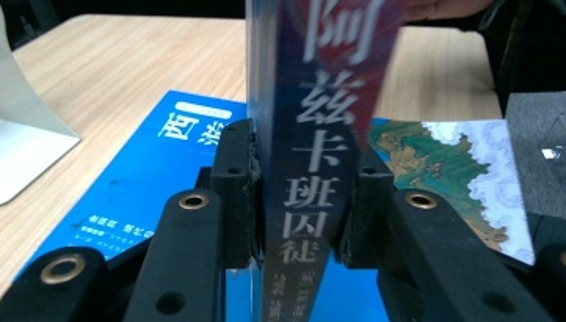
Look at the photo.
Prompt: Give me the range from the camera to the spot at column 176, row 171. Answer in centimeters. Reply in plain English.
Response: I'd say 21.5 centimeters.

Prompt: How far away does the spot at column 187, row 181 sit from the point where this was shot (centimeters)? Reply in plain English.
Response: I'd estimate 20.9 centimeters.

Prompt: Which object, the spot at column 137, row 145 or the spot at column 388, row 91, has more distance to the camera? Reply in plain English.
Response: The spot at column 388, row 91.

Prompt: What depth does the camera see the spot at column 521, row 146 at (centimeters)? Reply in plain English.
Response: Its depth is about 126.0 centimeters.

Prompt: Find the depth of the spot at column 279, row 281. Answer in centimeters. Reply in plain English.
Response: The camera is 9.3 centimeters from the spot at column 279, row 281.

Prompt: need distance the spot at column 176, row 171 to the spot at column 521, row 146
Answer in centimeters. Reply in plain English.
Response: Roughly 139.2 centimeters.

